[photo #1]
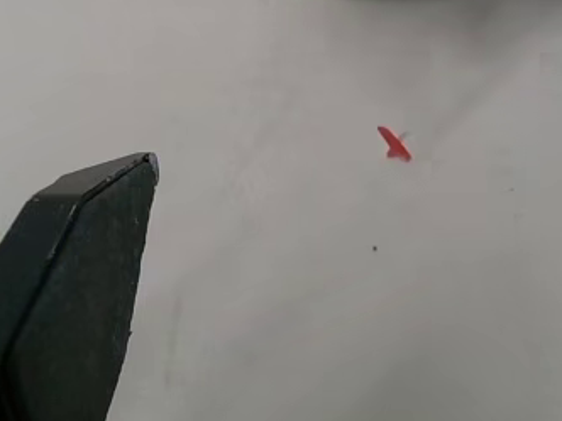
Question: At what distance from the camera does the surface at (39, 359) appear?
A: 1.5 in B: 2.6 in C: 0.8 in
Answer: B

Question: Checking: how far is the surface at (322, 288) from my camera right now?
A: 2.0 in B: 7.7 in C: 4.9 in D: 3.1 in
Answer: B

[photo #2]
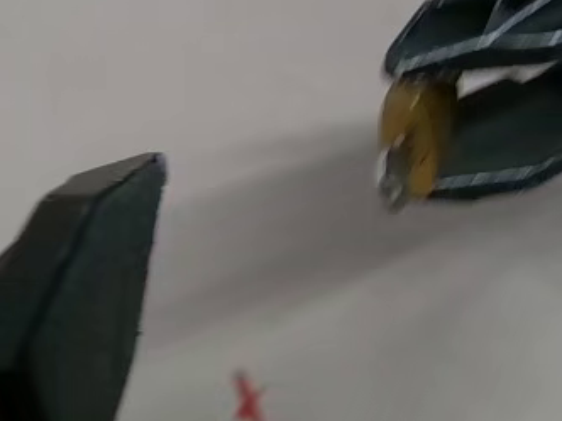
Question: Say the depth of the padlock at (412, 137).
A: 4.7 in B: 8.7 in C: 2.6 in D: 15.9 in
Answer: A

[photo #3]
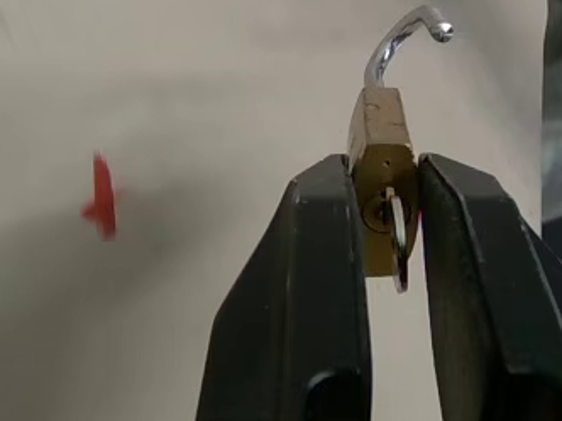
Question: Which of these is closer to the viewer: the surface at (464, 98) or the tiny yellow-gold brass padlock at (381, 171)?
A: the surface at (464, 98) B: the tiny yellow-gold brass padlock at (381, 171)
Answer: B

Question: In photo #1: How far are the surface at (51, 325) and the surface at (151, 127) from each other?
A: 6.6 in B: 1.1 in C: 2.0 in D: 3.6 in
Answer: A

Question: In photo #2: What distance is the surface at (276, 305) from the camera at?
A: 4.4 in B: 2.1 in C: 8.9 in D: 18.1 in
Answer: C

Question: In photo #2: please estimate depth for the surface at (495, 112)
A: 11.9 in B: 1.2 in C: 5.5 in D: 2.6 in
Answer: C

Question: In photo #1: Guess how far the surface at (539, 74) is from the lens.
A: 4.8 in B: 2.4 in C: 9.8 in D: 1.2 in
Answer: C

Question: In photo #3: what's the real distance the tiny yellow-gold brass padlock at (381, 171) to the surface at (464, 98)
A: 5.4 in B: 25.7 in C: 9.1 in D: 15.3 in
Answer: C

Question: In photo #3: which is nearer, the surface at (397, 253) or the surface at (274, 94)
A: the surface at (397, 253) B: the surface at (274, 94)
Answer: A

